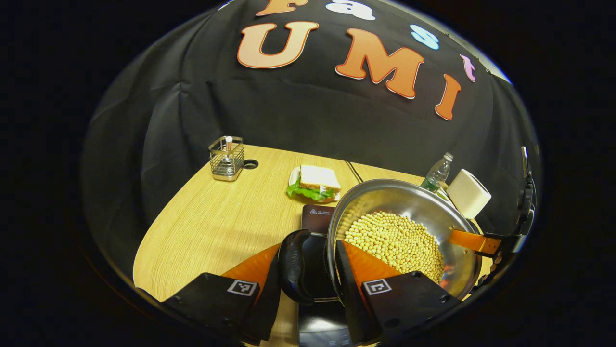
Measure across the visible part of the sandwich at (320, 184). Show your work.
True size ≈ 15.1 cm
Edge pixels: (290, 179), (341, 188)
Size in pixels = √((341 - 290)² + (188 - 179)²) = 52 px
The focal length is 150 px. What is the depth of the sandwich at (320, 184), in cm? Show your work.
Distance = focal length × true size / size in pixels = 150 × 15.1 / 52 = 43.6 cm
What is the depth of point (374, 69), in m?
0.428
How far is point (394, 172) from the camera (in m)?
0.657
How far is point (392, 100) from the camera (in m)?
0.500
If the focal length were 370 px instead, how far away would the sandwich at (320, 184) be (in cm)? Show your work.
Distance = focal length × true size / size in pixels = 370 × 15.1 / 52 = 107.4 cm
